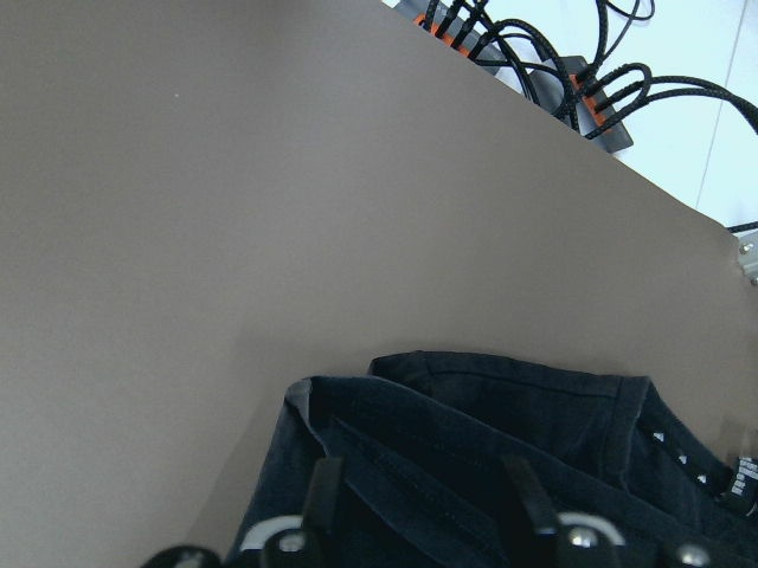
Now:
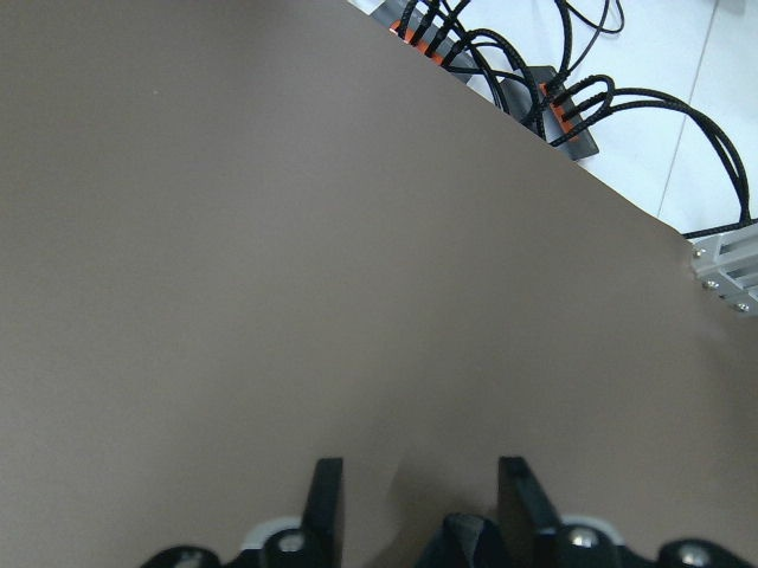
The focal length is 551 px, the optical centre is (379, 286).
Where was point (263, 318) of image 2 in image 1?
[293, 329]
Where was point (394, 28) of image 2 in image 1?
[419, 22]
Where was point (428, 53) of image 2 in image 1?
[454, 46]
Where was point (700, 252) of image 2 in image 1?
[747, 247]
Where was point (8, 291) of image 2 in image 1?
[34, 308]
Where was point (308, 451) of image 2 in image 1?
hidden
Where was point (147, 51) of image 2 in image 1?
[168, 55]
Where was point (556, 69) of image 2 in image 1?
[587, 59]
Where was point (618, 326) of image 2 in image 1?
[662, 326]
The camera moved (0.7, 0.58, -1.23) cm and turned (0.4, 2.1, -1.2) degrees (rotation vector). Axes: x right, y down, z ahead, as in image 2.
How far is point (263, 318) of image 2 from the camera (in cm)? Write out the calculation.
Match in image 1: (293, 329)
Lens distortion: small
Corrected for the turn = (293, 329) rotated by (-0.4, -2.1, 1.2) degrees = (271, 331)
Parallax in y = 331 - 318 = 13 px
Pixels from centre = 331 - 286 = 45 px
Depth = (focal length · move down - pixels from centre · move ahead) / parallax = (551 · 0.58 - 45 · (-1.23)) / 13 = (319.58 - (-55.35)) / 13 = 374.93 / 13 = 28.8 cm
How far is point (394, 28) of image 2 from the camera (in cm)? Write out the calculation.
Match in image 1: (419, 22)
Lens distortion: small
Corrected for the turn = (419, 22) rotated by (-0.4, -2.1, 1.2) degrees = (404, 28)
Parallax in x = 404 - 394 = 10 px
Pixels from centre = 404 - 379 = 25 px
Depth = (focal length · move right - pixels from centre · move ahead) / parallax = (551 · 0.7 - 25 · (-1.23)) / 10 = (385.7 - (-30.75)) / 10 = 416.45 / 10 = 41.6 cm
